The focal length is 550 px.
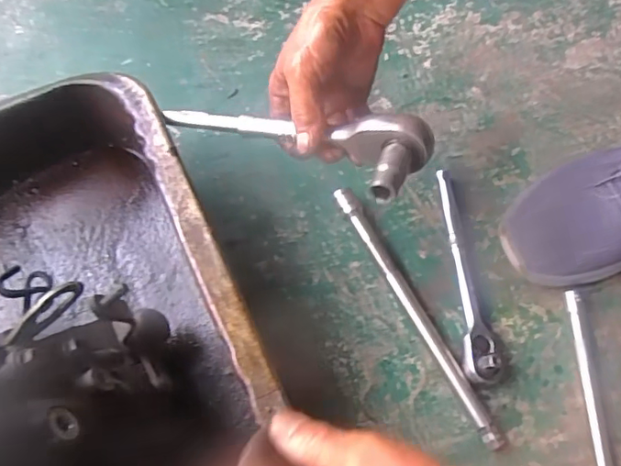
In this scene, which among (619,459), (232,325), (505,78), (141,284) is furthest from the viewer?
(505,78)

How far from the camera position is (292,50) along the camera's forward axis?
377mm

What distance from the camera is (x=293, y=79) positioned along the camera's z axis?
0.38 m

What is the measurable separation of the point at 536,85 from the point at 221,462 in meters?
0.46

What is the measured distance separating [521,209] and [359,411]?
8.71 inches

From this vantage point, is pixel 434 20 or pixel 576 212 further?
pixel 434 20

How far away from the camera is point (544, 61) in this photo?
56.8 cm

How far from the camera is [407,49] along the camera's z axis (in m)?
0.59

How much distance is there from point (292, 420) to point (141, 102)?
0.30 meters

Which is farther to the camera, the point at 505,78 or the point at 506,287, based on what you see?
the point at 505,78

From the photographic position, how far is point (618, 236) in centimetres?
43.5

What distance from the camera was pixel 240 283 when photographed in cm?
49.0

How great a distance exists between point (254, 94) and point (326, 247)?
188mm

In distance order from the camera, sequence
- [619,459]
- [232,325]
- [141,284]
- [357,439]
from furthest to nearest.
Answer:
[141,284]
[619,459]
[232,325]
[357,439]

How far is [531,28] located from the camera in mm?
586

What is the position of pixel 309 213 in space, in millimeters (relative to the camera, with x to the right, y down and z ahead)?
(-1, -18, 512)

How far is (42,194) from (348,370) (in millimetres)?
337

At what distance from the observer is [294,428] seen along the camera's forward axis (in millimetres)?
264

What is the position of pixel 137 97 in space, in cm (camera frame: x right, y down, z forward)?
(-14.4, -11.2, 45.5)

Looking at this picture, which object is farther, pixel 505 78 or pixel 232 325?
pixel 505 78

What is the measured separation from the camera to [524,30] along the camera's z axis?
58.5cm

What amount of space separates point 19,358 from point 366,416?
0.846 feet

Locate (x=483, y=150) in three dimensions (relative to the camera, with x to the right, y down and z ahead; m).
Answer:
(0.170, -0.080, 0.532)
